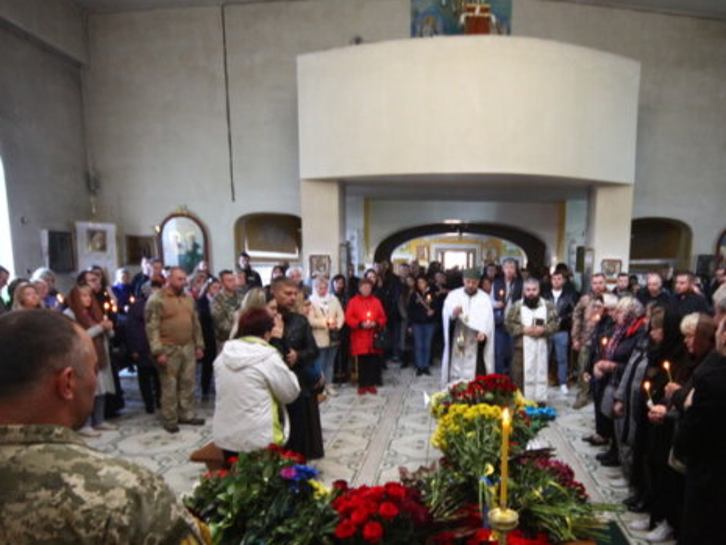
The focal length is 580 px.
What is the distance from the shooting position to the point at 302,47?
42.9 ft

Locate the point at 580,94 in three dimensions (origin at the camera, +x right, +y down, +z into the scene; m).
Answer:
(3.70, -2.90, 9.58)

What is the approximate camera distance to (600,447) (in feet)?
17.9

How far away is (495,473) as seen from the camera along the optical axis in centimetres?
285

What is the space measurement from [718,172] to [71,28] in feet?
45.8

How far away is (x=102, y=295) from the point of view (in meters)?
7.64

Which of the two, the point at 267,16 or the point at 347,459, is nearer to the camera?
the point at 347,459

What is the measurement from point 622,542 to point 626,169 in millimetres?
8055

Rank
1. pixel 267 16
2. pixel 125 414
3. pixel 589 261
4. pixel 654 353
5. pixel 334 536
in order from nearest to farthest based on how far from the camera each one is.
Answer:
1. pixel 334 536
2. pixel 654 353
3. pixel 125 414
4. pixel 589 261
5. pixel 267 16

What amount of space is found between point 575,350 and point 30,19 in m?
11.6

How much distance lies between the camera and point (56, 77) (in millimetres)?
13204

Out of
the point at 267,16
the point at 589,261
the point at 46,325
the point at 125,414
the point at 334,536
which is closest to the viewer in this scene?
the point at 46,325

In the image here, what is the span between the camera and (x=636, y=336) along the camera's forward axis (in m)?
4.75

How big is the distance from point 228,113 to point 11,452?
42.0ft

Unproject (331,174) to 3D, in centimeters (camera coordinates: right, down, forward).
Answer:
(-40, -159, 1042)

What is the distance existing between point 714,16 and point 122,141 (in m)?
13.0

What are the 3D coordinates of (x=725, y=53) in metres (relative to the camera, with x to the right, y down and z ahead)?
(7.97, -4.70, 12.12)

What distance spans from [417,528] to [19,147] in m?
11.9

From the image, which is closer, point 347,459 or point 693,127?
point 347,459

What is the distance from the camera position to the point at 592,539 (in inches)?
102

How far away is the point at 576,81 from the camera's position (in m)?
9.57

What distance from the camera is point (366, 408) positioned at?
7272mm

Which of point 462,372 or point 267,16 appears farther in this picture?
point 267,16
